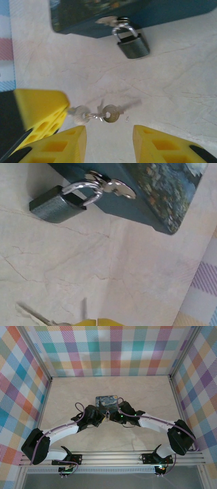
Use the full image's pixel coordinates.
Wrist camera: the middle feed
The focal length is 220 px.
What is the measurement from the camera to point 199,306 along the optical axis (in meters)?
0.687

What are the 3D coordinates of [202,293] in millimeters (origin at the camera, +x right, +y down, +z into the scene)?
(289, 151, 695)

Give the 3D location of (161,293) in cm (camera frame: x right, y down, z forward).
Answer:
(10.8, 10.2, 46.5)

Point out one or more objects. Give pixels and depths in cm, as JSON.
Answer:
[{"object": "small dark padlock", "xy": [57, 205], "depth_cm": 14.9}]

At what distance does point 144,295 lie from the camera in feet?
1.294

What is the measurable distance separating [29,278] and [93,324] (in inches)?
4.49

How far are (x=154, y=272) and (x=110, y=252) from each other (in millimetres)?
164

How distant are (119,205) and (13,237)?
85mm

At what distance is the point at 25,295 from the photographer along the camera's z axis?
18.1 cm

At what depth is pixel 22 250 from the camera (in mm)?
166

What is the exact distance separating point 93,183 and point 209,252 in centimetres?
67.7

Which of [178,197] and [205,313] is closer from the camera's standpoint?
[178,197]

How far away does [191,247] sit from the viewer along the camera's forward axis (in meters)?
0.536

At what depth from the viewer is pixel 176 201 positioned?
0.177 meters

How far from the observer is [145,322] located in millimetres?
448

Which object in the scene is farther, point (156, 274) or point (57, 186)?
point (156, 274)

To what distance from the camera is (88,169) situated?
136mm

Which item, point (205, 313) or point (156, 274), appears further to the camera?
point (205, 313)
